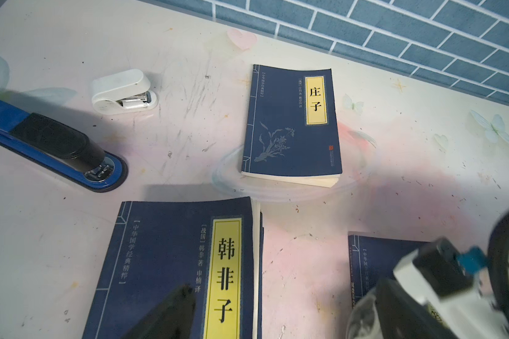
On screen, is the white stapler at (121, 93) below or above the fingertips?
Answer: In the photo, the white stapler at (121, 93) is above the fingertips.
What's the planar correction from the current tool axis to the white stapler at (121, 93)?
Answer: The gripper should go 18.9 centimetres to the left and 4.9 centimetres up.
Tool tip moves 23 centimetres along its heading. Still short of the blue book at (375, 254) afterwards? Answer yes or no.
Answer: No
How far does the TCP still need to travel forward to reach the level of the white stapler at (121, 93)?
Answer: 18.9 centimetres more.
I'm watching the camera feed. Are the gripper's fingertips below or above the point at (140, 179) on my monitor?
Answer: The gripper's fingertips appear below the point at (140, 179) in the photo.
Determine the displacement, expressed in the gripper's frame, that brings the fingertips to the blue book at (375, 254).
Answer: Using the gripper's own axes, the move from the fingertips to the blue book at (375, 254) is 11.9 centimetres to the right, 13.4 centimetres down and 13.3 centimetres forward.
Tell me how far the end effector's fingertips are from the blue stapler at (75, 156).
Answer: That's about 20.8 centimetres.
